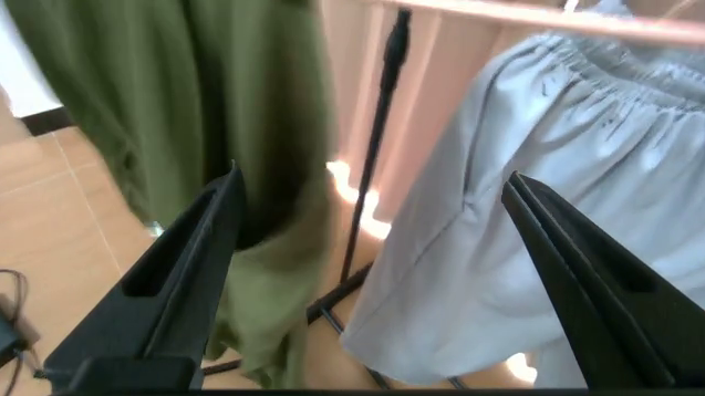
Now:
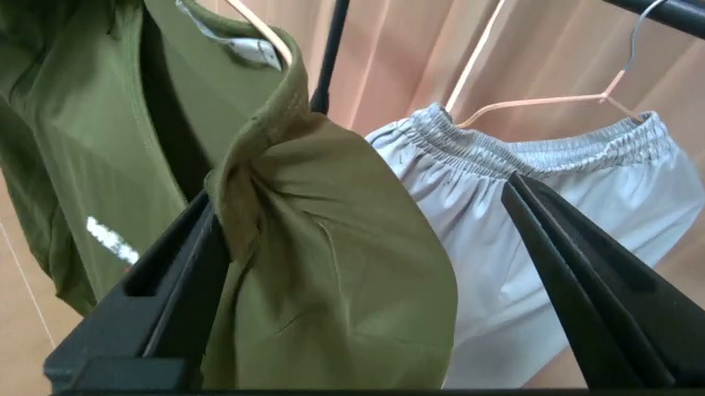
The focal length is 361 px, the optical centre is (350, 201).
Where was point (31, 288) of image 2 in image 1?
[113, 259]
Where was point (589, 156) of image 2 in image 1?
out of view
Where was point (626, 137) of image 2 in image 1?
out of view
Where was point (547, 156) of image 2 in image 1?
out of view
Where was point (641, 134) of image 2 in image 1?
out of view
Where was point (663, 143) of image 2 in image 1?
out of view
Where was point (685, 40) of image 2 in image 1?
out of view
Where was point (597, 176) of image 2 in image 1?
out of view
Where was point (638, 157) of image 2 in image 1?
out of view
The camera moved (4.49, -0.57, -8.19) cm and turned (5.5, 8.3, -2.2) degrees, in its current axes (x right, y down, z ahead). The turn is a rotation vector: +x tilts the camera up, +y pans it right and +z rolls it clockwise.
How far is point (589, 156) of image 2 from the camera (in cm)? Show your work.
Match in image 1: out of view, so can't triangulate
Depth by eye ~ 39.1 cm
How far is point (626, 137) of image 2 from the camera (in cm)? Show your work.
Match in image 1: out of view, so can't triangulate
Depth by eye ~ 36.9 cm
